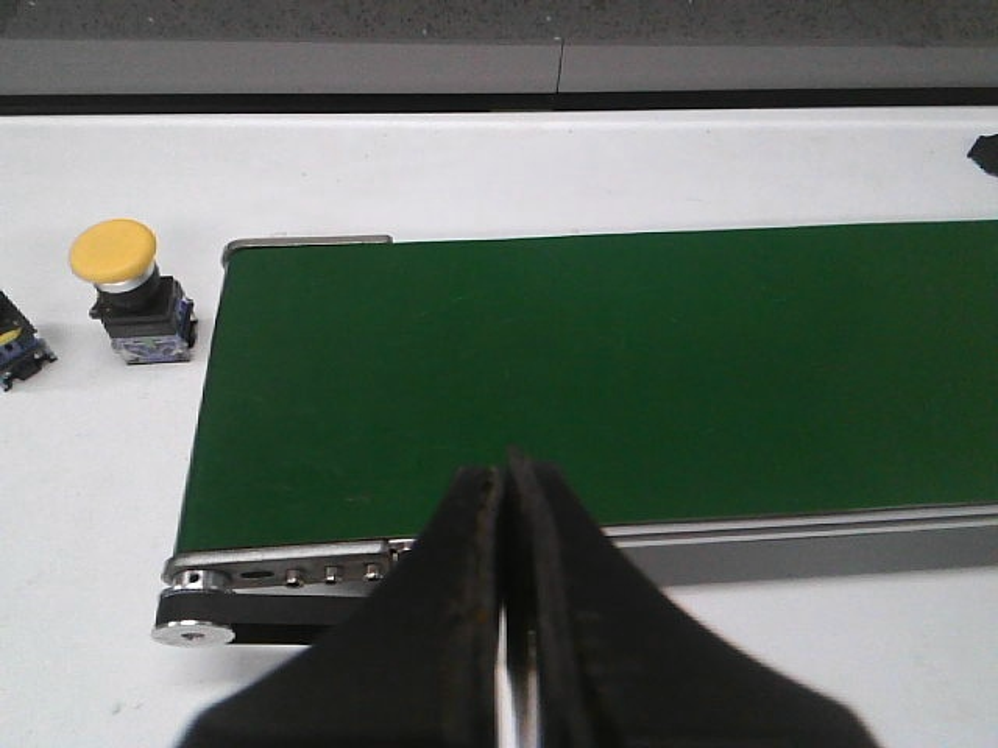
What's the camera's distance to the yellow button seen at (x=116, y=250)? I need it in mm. 356 mm from the camera.
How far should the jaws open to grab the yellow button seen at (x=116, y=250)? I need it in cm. 4 cm wide.
